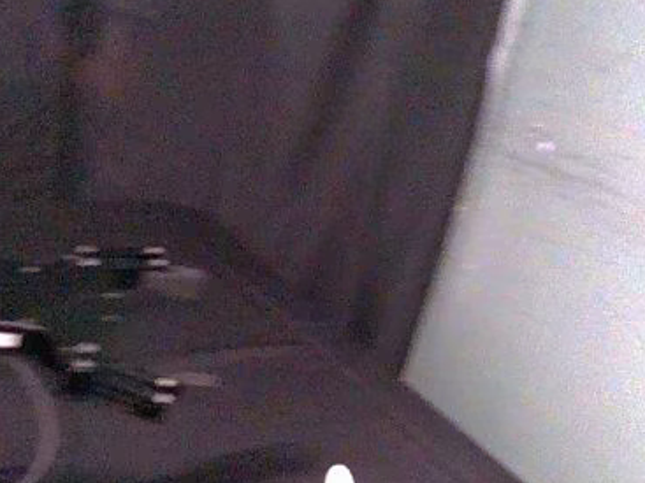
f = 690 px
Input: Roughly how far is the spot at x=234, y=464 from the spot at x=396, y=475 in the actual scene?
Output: ~4.5 inches
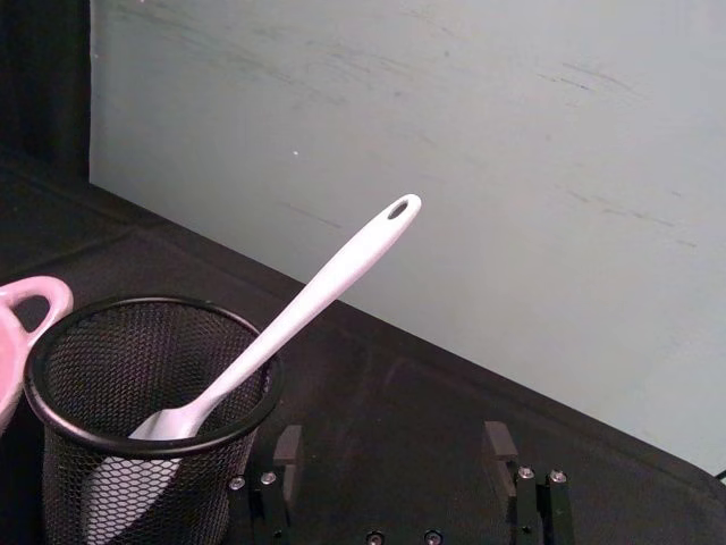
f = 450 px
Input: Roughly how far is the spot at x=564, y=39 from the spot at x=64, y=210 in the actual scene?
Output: ~24.2 inches
